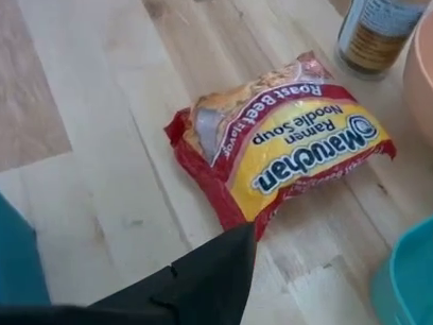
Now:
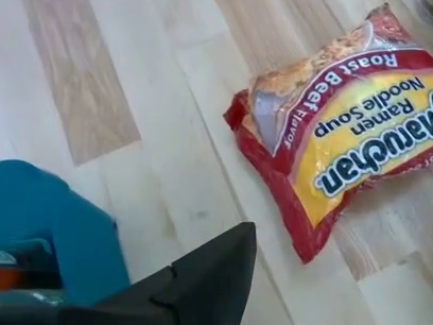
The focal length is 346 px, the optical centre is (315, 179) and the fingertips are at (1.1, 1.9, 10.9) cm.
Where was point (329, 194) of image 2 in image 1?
[265, 192]
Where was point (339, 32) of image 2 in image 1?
[270, 69]
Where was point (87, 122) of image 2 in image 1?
[10, 132]
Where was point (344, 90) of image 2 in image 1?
[278, 110]
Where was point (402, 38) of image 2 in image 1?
[325, 76]
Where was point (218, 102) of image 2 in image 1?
[156, 121]
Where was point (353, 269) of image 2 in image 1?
[284, 272]
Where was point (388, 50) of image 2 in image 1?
[314, 83]
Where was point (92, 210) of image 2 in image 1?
[15, 217]
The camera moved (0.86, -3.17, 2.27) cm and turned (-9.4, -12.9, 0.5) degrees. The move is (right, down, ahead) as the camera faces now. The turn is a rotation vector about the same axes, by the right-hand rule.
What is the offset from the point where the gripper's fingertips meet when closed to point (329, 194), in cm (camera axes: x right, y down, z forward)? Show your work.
Same point in image 1: (265, 192)
Lens distortion: small
With the camera's turn undone = (265, 192) rotated by (9.4, 12.9, -0.5) degrees = (343, 135)
Parallax in y = 135 - 194 = -59 px
Pixels from centre = 135 - 179 = -44 px
Depth = (focal length * move down - pixels from centre * move ahead) / parallax = (346 * (-3.17) - (-44) * 2.27) / (-59) = (-1096.82 - (-99.88)) / (-59) = -996.94 / (-59) = 16.9 cm
Right of the camera = (x - centre x) * depth / focal length = (329 - 315) * 16.9 / 346 = 0.7 cm
Down from the camera = (y - centre y) * depth / focal length = (194 - 179) * 16.9 / 346 = 0.7 cm
From the fingertips = (right, down, depth) - fingertips = (0.7, 0.7, 16.9) - (1.1, 1.9, 10.9) = (-0.4, -1.2, 6.0) cm
Between the fingers? no
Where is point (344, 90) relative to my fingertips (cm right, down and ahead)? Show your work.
Same point in image 1: (278, 110)
Lens distortion: small
With the camera's turn undone = (278, 110) rotated by (9.4, 12.9, -0.5) degrees = (356, 48)
Parallax in y = 48 - 90 = -42 px
Pixels from centre = 48 - 179 = -131 px
Depth = (focal length * move down - pixels from centre * move ahead) / parallax = (346 * (-3.17) - (-131) * 2.27) / (-42) = (-1096.82 - (-297.37)) / (-42) = -799.45 / (-42) = 19.0 cm
Right of the camera = (x - centre x) * depth / focal length = (344 - 315) * 19.0 / 346 = 1.6 cm
Down from the camera = (y - centre y) * depth / focal length = (90 - 179) * 19.0 / 346 = -4.9 cm
From the fingertips = (right, down, depth) - fingertips = (1.6, -4.9, 19.0) - (1.1, 1.9, 10.9) = (0.5, -6.8, 8.1) cm
Between the fingers? no
